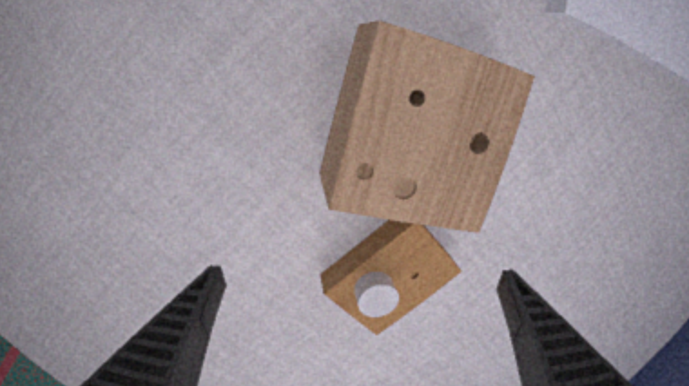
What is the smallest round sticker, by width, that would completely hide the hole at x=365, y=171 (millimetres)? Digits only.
7
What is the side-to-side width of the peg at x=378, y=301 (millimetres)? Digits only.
22
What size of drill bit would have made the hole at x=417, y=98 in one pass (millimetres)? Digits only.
7
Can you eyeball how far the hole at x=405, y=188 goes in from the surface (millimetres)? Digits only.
3
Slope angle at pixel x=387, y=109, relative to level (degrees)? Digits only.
0
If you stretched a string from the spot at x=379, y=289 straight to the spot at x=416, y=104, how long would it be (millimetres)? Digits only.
99
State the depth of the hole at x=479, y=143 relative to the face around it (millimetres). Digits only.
14
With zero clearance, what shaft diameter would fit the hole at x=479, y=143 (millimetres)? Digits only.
10
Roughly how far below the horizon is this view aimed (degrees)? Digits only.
66
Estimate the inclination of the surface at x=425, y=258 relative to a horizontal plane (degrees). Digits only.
0
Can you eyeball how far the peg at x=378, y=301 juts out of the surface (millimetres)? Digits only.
13
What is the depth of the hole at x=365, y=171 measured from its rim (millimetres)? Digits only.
3
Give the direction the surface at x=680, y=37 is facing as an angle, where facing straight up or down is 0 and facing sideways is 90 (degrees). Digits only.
0
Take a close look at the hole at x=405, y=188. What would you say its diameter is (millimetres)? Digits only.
11
